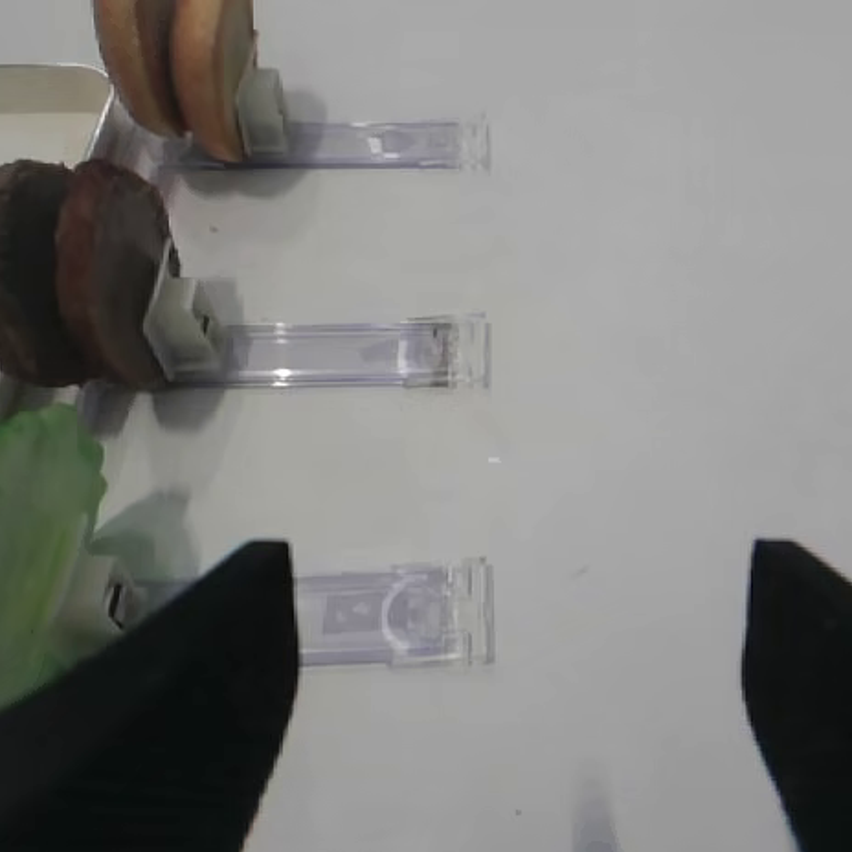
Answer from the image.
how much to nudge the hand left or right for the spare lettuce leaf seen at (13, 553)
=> 149mm left
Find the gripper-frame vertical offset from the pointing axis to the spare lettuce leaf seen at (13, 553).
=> 69mm down
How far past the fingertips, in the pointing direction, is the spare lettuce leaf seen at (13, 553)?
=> 129mm
